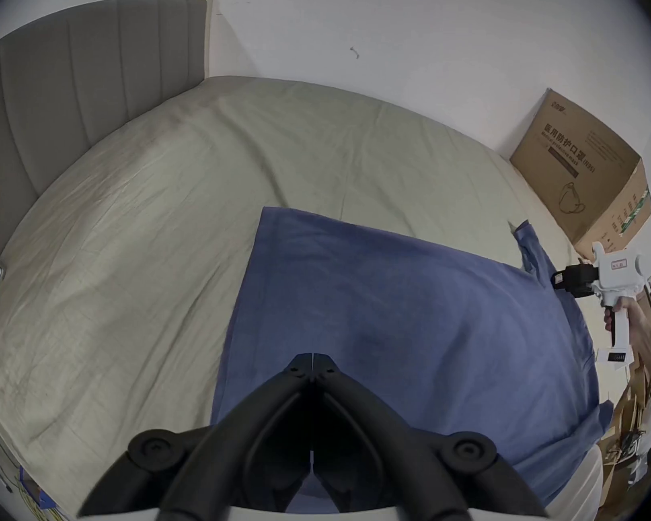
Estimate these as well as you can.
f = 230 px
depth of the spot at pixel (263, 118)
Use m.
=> approximately 0.404 meters
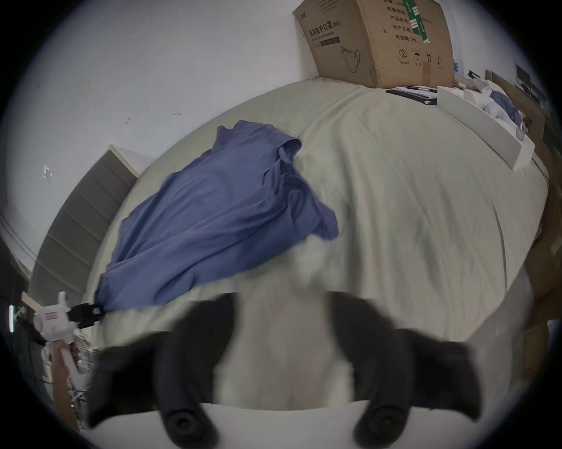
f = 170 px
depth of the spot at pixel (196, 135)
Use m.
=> approximately 0.703 meters
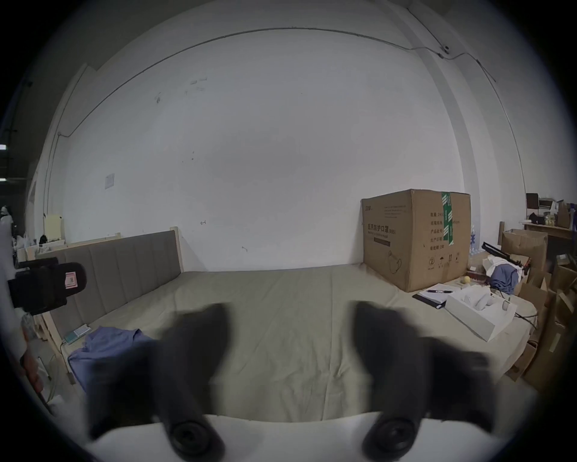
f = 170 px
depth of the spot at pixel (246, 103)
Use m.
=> approximately 1.178 meters
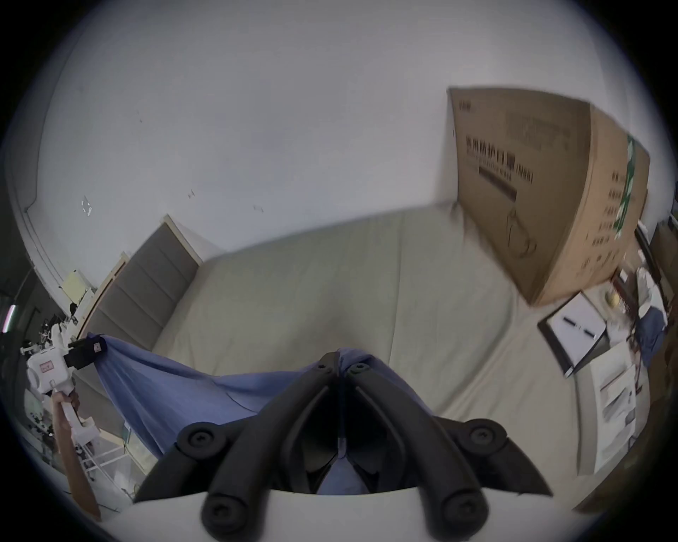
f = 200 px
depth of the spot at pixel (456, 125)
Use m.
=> approximately 0.566 meters
